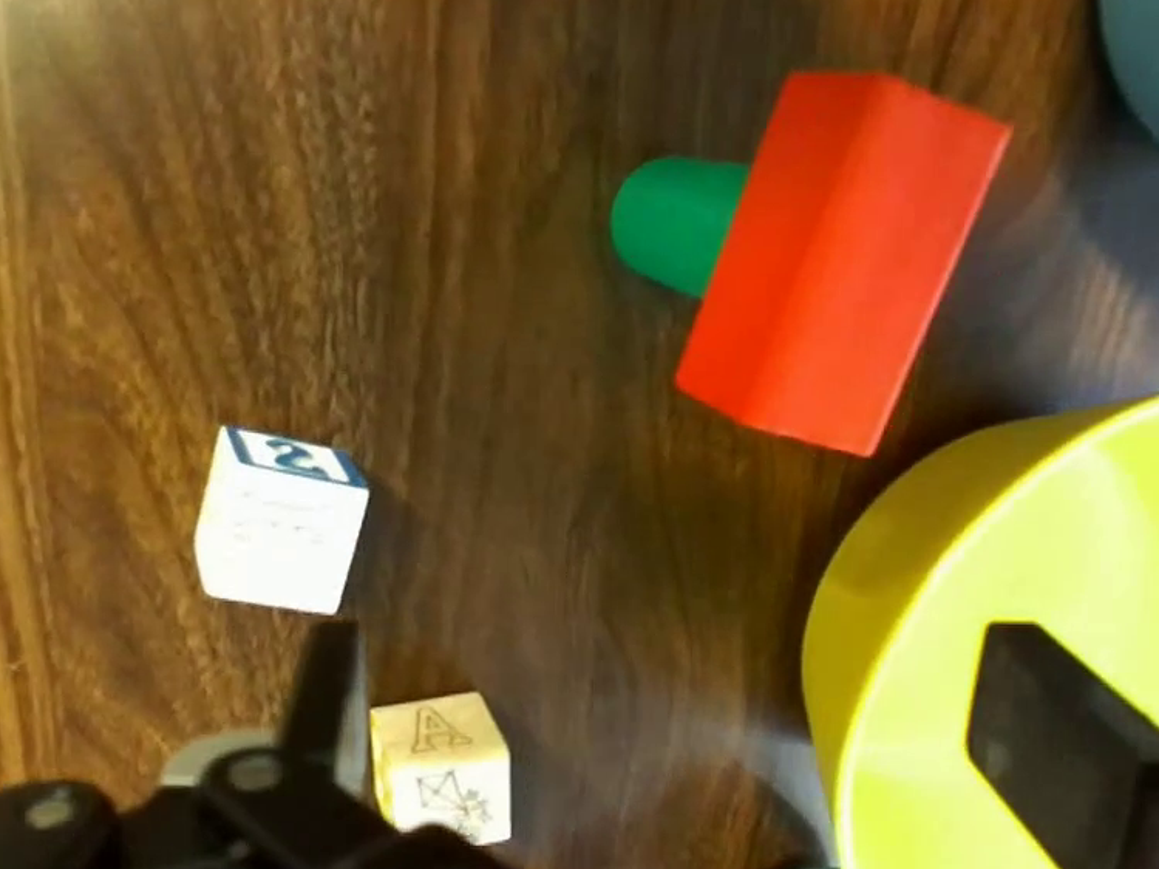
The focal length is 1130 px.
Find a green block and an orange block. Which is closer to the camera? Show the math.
Green block: at (676, 224), depth ≈ 24.2 cm
Orange block: at (846, 266), depth ≈ 19.1 cm
Compare the depths: 19.1 < 24.2
Closer: orange block
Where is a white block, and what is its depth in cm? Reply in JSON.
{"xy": [278, 523], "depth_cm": 24.4}
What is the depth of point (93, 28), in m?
0.23
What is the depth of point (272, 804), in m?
0.11
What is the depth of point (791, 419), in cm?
20.1
